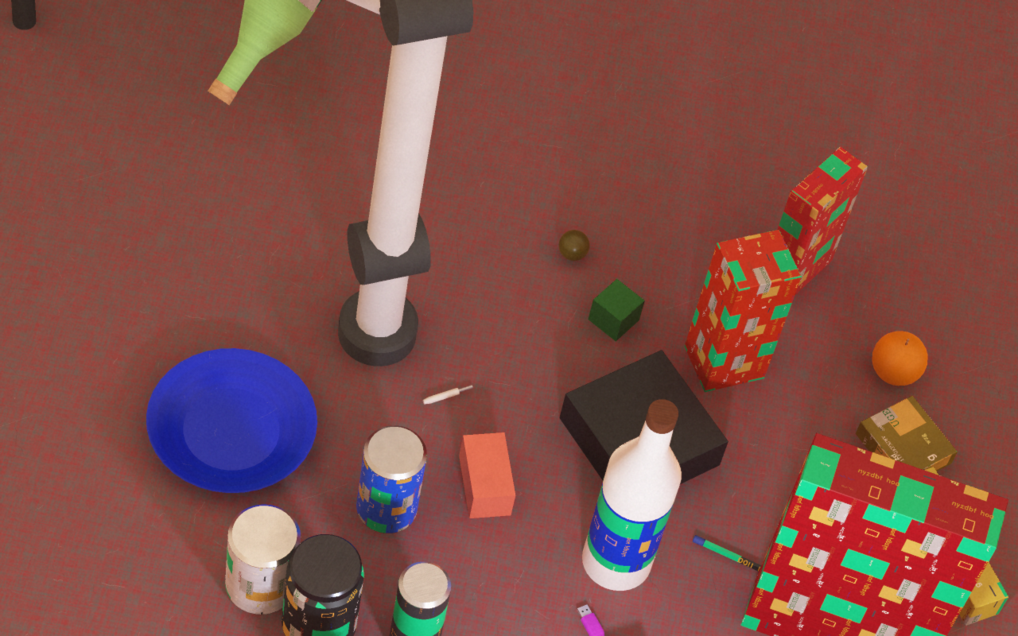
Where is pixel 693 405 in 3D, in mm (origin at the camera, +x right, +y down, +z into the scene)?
(203, 96, 2829)

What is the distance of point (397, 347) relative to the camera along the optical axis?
9.347ft

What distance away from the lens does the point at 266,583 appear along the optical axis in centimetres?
261.9

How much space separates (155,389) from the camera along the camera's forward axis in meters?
2.791

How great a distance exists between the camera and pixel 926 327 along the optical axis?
9.817 ft

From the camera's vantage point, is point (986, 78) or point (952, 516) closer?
point (952, 516)

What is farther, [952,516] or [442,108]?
[442,108]

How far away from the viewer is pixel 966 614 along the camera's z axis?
9.064 feet

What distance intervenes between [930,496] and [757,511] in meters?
0.358

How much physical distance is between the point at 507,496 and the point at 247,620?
0.307 meters

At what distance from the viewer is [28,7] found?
3052 mm

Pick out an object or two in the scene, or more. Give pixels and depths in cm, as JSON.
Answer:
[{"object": "can", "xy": [260, 557], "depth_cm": 259.4}, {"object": "bottle", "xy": [634, 504], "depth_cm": 259.8}]

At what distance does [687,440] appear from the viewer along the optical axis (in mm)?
2802

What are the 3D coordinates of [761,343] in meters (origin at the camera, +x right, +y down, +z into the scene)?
(0.281, 0.028, 2.851)

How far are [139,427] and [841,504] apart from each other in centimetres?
78.5

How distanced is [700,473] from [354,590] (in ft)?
1.514

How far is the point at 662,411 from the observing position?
8.273 feet

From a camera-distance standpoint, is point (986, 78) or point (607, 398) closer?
point (607, 398)
